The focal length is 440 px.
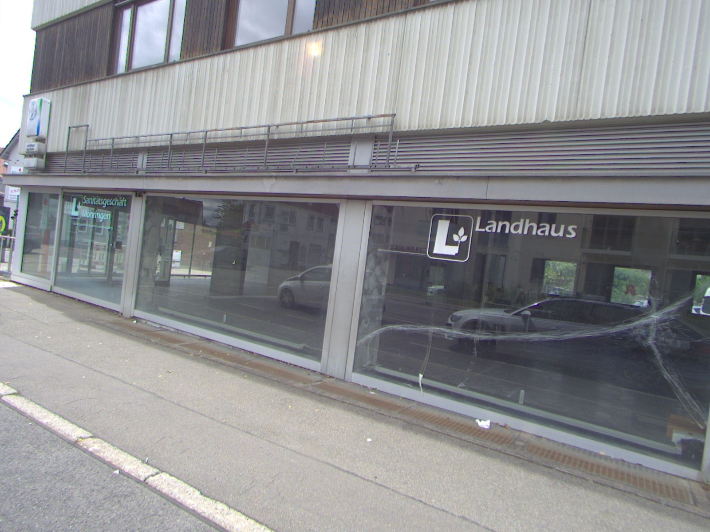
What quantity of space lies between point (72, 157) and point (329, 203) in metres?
7.17

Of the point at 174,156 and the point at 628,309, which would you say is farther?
the point at 628,309

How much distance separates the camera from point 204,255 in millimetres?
27593

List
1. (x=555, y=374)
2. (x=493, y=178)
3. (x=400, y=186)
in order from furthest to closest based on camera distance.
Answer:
(x=555, y=374) > (x=400, y=186) > (x=493, y=178)

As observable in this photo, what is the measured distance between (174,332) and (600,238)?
12495mm

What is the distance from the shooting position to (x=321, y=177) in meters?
5.61

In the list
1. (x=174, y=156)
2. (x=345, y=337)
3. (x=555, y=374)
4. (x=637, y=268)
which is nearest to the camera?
(x=345, y=337)

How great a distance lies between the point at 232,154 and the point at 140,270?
2990 mm

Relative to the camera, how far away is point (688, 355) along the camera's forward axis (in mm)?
12317

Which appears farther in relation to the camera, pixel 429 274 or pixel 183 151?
pixel 429 274

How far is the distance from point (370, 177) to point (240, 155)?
267 centimetres

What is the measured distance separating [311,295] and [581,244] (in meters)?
8.64

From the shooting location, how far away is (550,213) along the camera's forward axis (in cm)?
446

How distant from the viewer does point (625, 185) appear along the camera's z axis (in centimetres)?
384

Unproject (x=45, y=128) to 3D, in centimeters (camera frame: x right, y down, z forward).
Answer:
(-708, -304, 1006)

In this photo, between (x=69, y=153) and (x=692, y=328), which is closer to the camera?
(x=69, y=153)

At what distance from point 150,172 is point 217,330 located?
3096 millimetres

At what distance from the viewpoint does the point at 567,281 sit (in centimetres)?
1418

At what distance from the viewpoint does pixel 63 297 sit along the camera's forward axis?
9.52 metres

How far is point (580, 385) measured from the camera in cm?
667

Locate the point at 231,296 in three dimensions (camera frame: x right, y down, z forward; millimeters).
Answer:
(-3663, 883, 12917)

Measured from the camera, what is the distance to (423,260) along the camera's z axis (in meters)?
17.9

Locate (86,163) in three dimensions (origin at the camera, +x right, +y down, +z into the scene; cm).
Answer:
(-573, -211, 936)
